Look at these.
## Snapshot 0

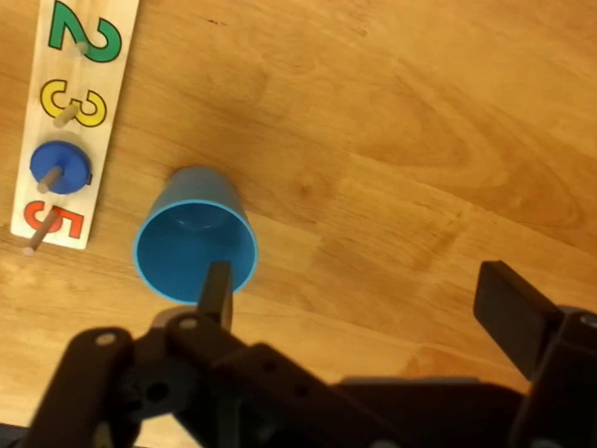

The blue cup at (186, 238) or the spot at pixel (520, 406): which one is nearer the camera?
The spot at pixel (520, 406).
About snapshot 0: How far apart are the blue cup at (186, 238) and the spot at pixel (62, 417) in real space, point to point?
27.9 centimeters.
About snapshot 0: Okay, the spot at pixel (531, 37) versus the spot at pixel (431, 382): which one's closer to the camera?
The spot at pixel (431, 382).
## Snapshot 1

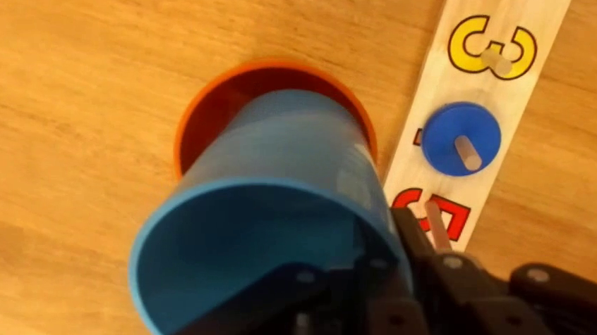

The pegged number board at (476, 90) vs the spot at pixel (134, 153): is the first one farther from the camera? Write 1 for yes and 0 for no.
0
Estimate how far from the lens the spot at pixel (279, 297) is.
11.0 centimeters.
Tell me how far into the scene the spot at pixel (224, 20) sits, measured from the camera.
27.0 centimeters.
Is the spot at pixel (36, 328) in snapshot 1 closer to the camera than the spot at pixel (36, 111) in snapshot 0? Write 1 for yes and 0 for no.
0
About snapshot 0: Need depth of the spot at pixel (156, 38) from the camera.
29.9 centimeters.
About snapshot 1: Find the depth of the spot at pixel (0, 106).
30.0 centimeters.
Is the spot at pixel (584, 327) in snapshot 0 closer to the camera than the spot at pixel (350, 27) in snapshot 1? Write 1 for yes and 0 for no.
1
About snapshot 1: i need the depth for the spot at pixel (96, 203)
31.4 centimeters.
